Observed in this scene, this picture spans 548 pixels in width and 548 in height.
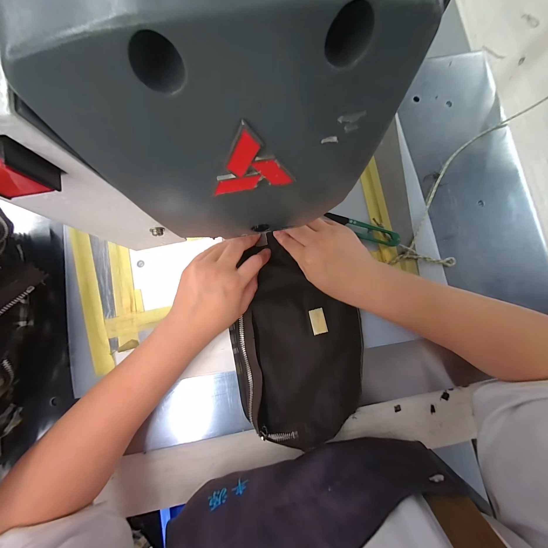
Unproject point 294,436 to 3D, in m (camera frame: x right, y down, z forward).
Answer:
(0.023, 0.191, 0.270)

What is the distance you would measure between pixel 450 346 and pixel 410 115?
31.6cm

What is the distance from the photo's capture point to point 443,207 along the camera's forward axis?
0.315 metres

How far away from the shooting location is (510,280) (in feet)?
1.008

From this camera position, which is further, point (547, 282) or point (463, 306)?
point (547, 282)

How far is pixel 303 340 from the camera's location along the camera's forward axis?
0.921 feet

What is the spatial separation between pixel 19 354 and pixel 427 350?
1.791ft

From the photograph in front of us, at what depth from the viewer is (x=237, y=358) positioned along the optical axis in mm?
284

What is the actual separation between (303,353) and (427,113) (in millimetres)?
382

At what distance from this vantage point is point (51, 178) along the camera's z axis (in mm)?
79

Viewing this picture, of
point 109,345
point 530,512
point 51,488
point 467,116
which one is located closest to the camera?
point 530,512

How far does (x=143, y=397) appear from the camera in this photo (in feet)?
0.756

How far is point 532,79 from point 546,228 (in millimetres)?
250

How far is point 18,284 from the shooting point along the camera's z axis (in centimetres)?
23.8

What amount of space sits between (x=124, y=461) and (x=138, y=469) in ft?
0.065

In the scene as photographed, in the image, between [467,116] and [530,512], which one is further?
[467,116]

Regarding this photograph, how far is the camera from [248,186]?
0.338 feet

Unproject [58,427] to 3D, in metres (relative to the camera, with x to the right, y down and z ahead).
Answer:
(-0.204, 0.145, 0.219)

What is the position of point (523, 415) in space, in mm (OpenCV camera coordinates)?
(228, 130, 211)

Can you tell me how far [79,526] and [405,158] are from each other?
53.8 centimetres

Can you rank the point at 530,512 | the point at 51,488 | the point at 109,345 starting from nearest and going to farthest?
the point at 530,512
the point at 51,488
the point at 109,345

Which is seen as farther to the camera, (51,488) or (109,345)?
(109,345)

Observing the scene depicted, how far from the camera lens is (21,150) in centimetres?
6.9
